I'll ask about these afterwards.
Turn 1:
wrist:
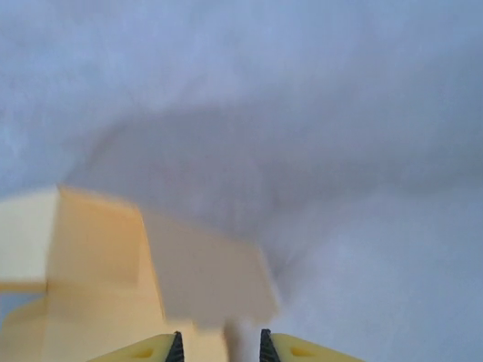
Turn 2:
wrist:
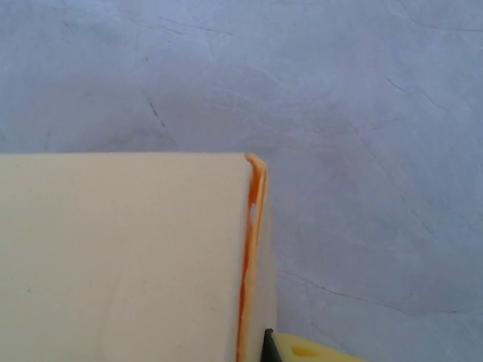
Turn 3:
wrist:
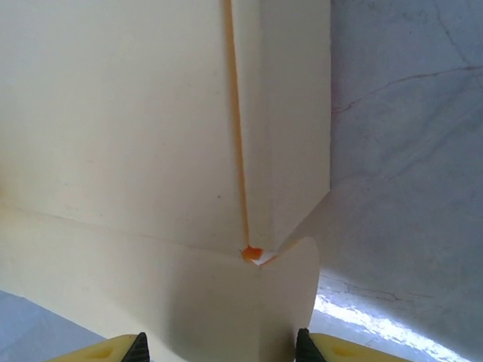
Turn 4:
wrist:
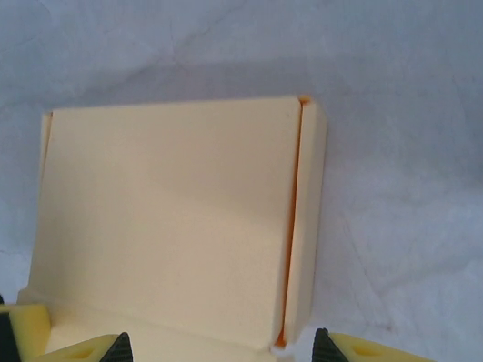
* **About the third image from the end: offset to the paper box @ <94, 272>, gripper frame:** 0.02 m to the left, then 0.04 m up, then 0.02 m back
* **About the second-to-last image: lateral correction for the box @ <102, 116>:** 0.03 m to the left
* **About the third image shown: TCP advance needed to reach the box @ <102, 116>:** 0.02 m
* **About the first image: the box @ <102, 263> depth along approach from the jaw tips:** 0.06 m
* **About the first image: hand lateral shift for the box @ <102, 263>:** 0.05 m to the left
